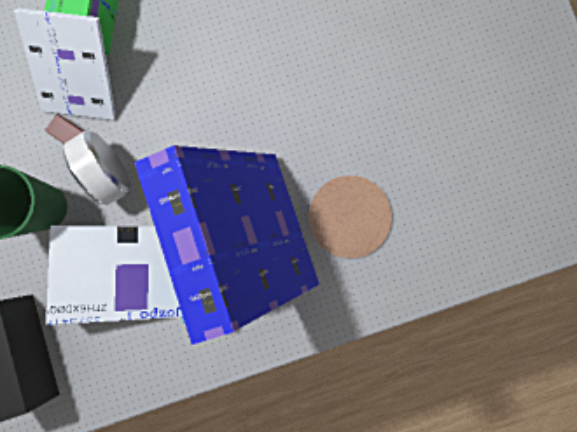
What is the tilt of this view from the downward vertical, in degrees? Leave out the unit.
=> 5
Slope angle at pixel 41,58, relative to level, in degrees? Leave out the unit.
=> 46
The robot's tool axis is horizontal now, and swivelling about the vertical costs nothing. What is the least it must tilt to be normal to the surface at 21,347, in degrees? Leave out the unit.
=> 0
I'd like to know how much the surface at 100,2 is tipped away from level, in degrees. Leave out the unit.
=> 90
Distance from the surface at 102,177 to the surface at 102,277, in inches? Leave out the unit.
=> 4.6
